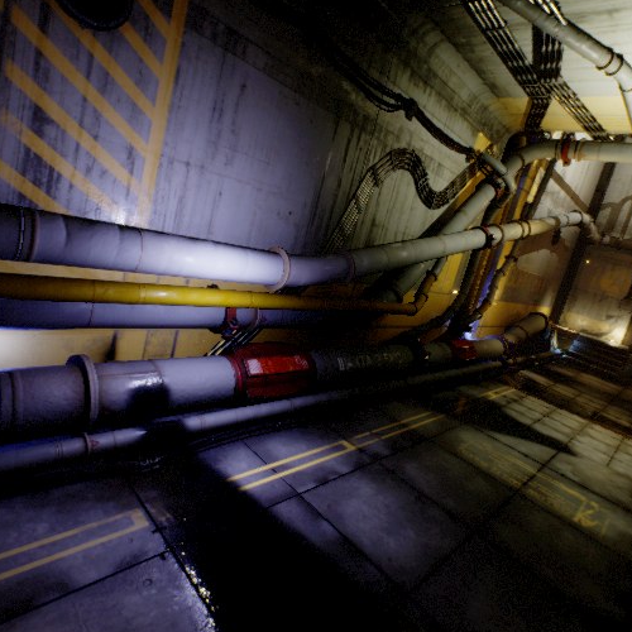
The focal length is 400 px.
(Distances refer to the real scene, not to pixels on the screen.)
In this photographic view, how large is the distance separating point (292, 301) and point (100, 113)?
11.1 feet

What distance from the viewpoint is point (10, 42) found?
13.2 ft

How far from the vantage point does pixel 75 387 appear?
443cm

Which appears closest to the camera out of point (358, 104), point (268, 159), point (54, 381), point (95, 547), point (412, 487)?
point (95, 547)

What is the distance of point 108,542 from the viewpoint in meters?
3.55

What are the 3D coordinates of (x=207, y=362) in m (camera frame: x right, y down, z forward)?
(-1.47, 0.62, 5.70)

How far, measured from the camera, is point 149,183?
17.5 ft

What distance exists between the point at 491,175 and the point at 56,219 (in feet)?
34.4

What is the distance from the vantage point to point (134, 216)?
17.6ft

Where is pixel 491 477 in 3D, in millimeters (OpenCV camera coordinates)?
(2672, 2436, 6116)

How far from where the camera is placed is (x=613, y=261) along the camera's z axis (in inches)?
764

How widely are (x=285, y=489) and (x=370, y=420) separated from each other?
104 inches

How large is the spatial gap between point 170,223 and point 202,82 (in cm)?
191

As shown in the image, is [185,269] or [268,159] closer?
[185,269]

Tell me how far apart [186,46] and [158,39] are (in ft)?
1.15

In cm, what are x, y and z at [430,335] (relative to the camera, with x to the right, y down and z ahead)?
(354, 58, 1229)

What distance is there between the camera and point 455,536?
4.62 meters

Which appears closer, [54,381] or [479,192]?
[54,381]

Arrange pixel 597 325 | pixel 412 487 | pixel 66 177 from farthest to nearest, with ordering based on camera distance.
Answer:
pixel 597 325 → pixel 412 487 → pixel 66 177

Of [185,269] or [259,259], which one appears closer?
[185,269]

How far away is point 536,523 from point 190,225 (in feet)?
20.3

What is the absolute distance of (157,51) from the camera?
4.87 metres

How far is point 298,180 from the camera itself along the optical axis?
6939 millimetres
